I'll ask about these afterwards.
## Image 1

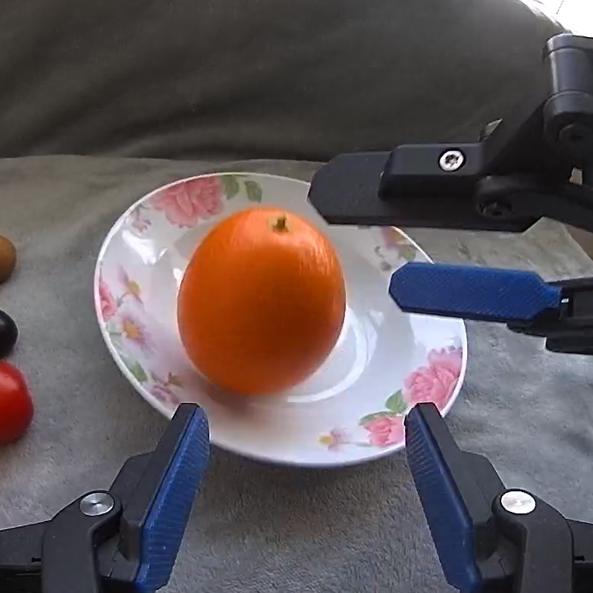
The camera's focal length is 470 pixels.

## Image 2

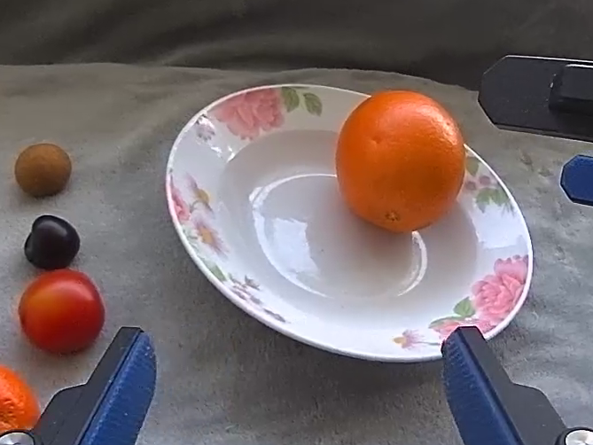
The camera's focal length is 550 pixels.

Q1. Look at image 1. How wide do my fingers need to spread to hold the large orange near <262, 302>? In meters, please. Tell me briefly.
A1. About 0.060 meters across.

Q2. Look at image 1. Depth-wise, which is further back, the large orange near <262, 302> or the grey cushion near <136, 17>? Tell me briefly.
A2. The grey cushion is more distant.

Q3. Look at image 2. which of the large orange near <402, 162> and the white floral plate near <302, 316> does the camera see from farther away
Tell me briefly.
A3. I'd go with the large orange.

